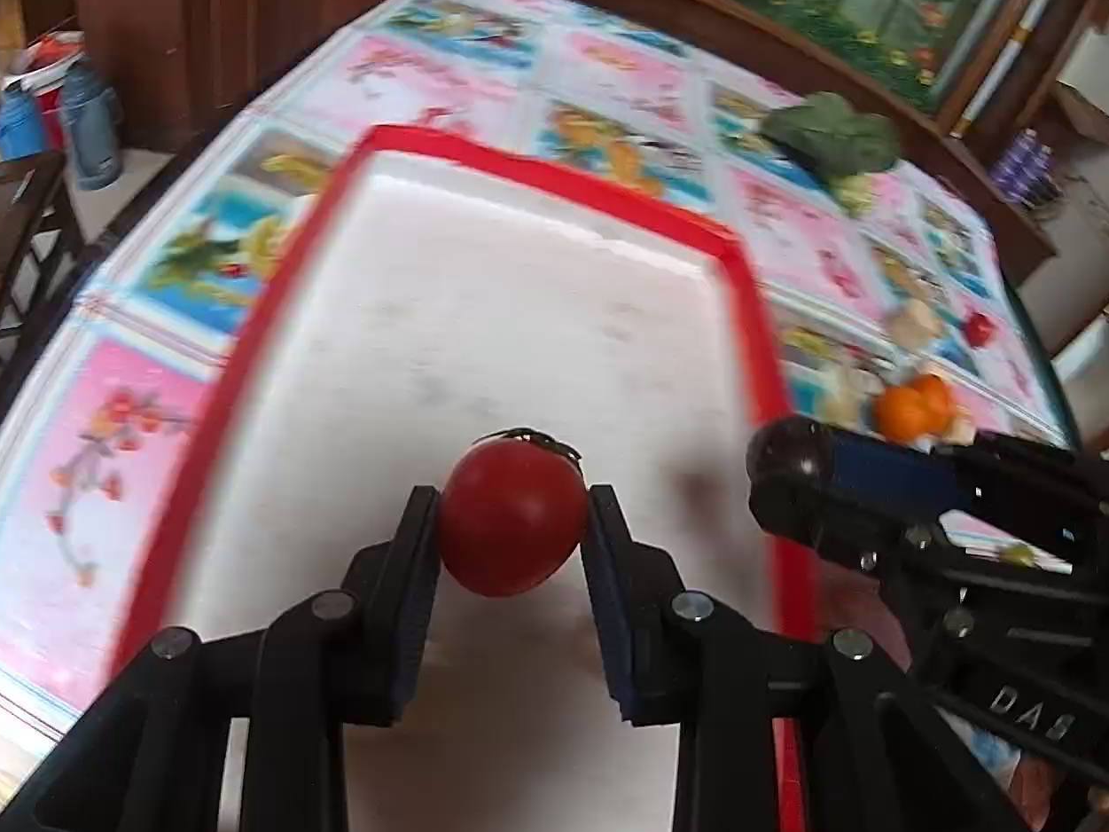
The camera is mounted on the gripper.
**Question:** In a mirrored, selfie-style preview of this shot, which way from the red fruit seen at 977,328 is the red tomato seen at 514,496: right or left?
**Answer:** right

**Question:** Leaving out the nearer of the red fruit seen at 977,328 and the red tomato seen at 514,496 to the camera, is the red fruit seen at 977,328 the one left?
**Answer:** yes

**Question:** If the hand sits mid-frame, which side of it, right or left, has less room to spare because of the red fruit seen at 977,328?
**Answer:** right

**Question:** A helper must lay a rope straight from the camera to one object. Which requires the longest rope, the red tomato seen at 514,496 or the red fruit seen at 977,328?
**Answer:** the red fruit

